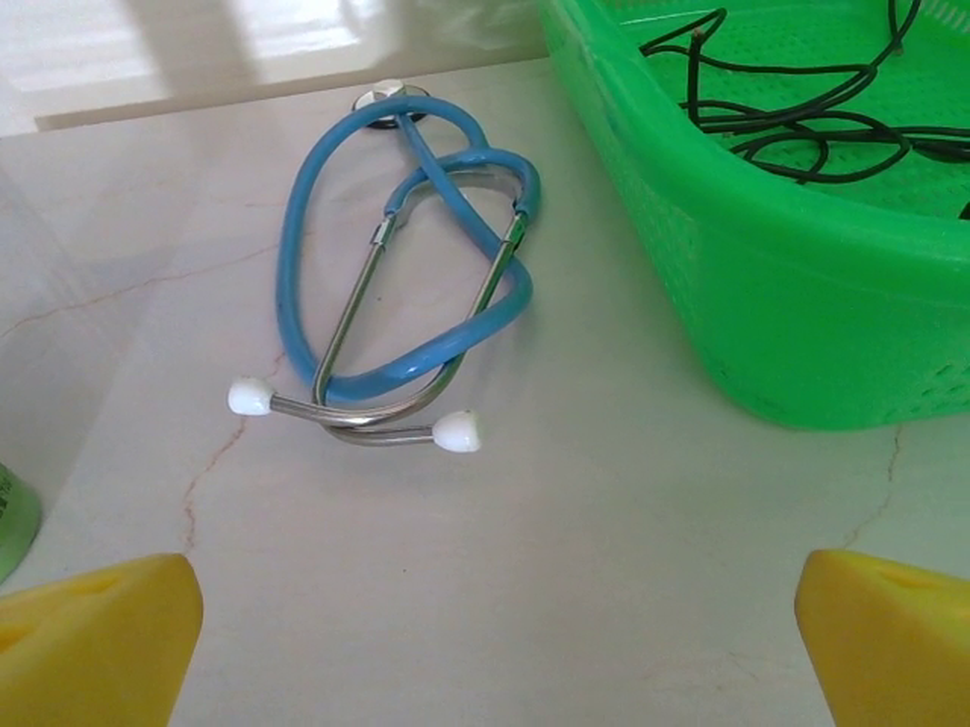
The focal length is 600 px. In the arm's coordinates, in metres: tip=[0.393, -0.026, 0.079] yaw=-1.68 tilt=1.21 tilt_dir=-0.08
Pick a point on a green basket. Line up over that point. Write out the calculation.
Green basket: at (820, 296)
Where the gripper would land: (516, 697)
Error right in the image ≈ 0.067 m
Error up in the image ≈ 0.053 m
Image right, in the arm's axes = (cos(yaw), sin(yaw)) = (cos(-1.68), sin(-1.68)) = (-0.109, -0.994)
Image up, in the arm's axes = (-sin(yaw), cos(yaw)) = (0.994, -0.109)
Move = error right × image right + error up × image up = 0.067 × (-0.109, -0.994) + 0.053 × (0.994, -0.109) = (0.045, -0.072) m
Target = tip + move = (0.393, -0.026) + (0.045, -0.072) = (0.438, -0.098) m
Distance to move = √(0.045² + (-0.072)²) = 0.085 m
Lined up before moving (within 0.02 m)? 0.085 ≥ 0.02, so no
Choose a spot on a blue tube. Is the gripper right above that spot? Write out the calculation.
Blue tube: at (435, 352)
Where the gripper would land: (516, 697)
Error right in the image ≈ -0.020 m
Error up in the image ≈ 0.087 m
Image right, in the arm's axes = (cos(yaw), sin(yaw)) = (cos(-1.68), sin(-1.68)) = (-0.109, -0.994)
Image up, in the arm's axes = (-sin(yaw), cos(yaw)) = (0.994, -0.109)
Move = error right × image right + error up × image up = -0.020 × (-0.109, -0.994) + 0.087 × (0.994, -0.109) = (0.089, 0.010) m
Target = tip + move = (0.393, -0.026) + (0.089, 0.010) = (0.482, -0.016) m
Distance to move = √(0.089² + 0.010²) = 0.090 m
Lined up (within 0.02 m)? 0.090 ≥ 0.02, so no
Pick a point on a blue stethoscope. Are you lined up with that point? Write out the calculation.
Blue stethoscope: at (396, 109)
Where the gripper would land: (516, 697)
Error right in the image ≈ -0.052 m
Error up in the image ≈ 0.265 m
Image right, in the arm's axes = (cos(yaw), sin(yaw)) = (cos(-1.68), sin(-1.68)) = (-0.109, -0.994)
Image up, in the arm's axes = (-sin(yaw), cos(yaw)) = (0.994, -0.109)
Move = error right × image right + error up × image up = -0.052 × (-0.109, -0.994) + 0.265 × (0.994, -0.109) = (0.269, 0.023) m
Target = tip + move = (0.393, -0.026) + (0.269, 0.023) = (0.662, -0.003) m
Distance to move = √(0.269² + 0.023²) = 0.270 m
Lined up (within 0.02 m)? 0.270 ≥ 0.02, so no
